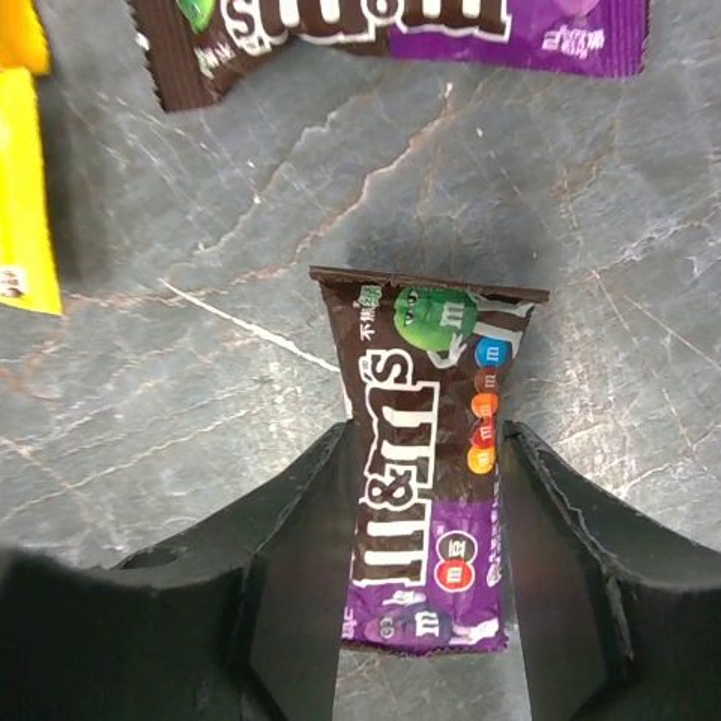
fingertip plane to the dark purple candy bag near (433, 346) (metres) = 0.029
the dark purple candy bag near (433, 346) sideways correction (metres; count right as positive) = +0.001
